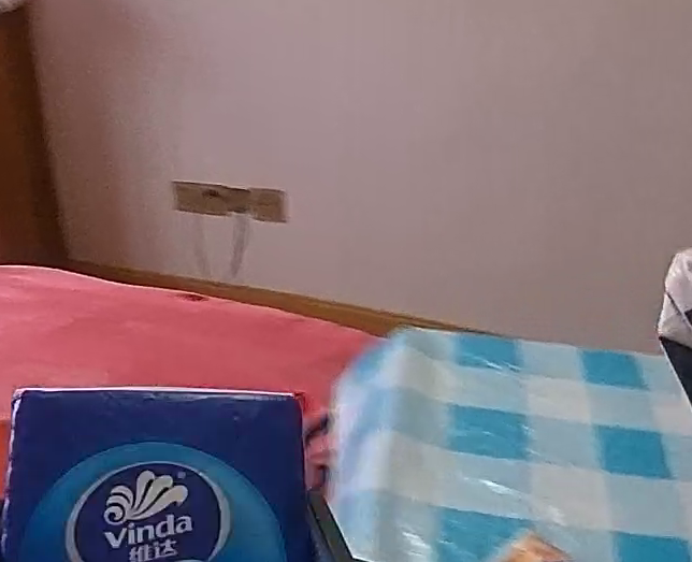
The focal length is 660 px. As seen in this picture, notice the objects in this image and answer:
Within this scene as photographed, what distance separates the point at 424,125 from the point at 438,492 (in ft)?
4.19

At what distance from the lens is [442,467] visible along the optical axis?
413 mm

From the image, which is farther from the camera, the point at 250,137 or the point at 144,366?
the point at 250,137

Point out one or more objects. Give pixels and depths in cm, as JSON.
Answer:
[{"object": "blue-checked cloth", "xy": [541, 419], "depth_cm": 46.8}]

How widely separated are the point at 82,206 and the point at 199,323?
1.40 metres

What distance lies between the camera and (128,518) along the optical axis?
9.5cm

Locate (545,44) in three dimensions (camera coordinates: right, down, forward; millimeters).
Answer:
(475, -525, 1385)

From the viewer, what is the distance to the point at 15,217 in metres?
1.85

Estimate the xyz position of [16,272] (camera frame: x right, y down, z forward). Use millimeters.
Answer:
(-517, -20, 954)

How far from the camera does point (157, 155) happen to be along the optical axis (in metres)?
1.84

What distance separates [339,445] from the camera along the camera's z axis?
492 millimetres

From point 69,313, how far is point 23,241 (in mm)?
1267

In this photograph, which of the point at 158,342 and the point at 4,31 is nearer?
the point at 158,342

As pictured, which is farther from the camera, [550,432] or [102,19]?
[102,19]

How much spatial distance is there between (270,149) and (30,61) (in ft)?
2.75

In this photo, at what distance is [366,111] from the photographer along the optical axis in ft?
5.22

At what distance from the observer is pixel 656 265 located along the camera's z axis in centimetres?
148.6

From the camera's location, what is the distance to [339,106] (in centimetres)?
161.1
